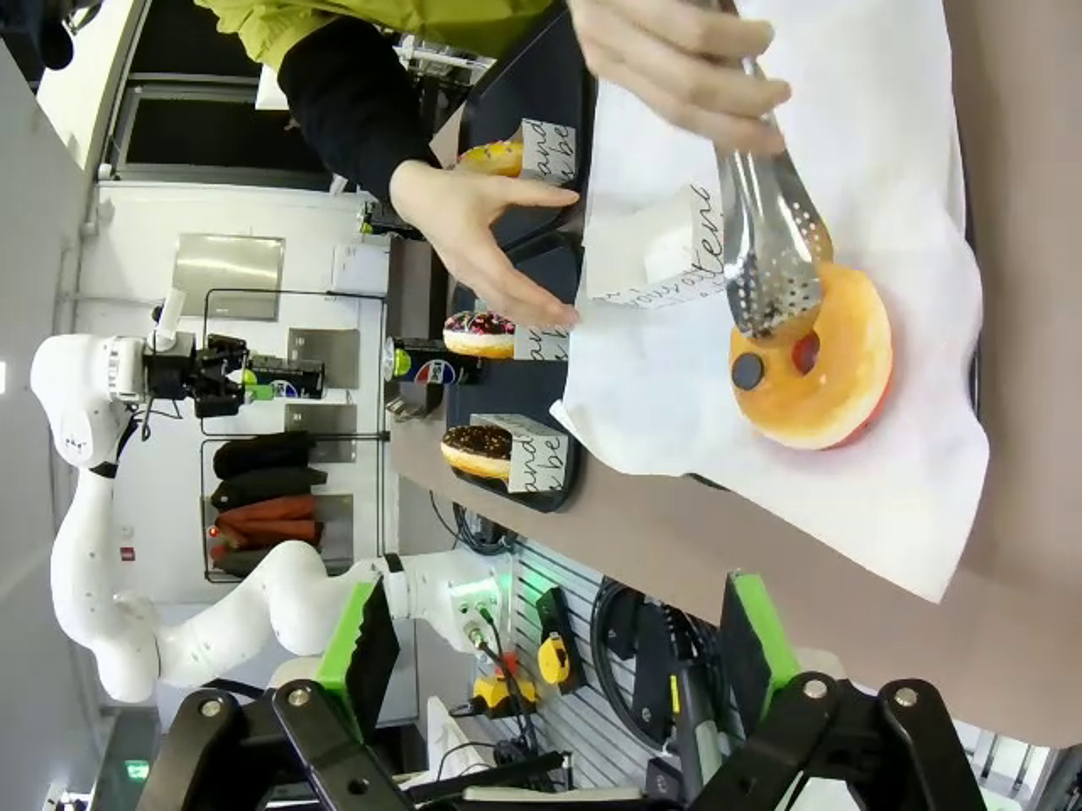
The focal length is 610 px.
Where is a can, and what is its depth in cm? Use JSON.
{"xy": [426, 362], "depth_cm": 70.4}
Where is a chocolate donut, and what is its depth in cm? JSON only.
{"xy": [475, 448], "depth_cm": 56.9}
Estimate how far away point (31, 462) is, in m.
2.31
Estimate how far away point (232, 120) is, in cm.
314.6
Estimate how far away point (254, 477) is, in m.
3.29
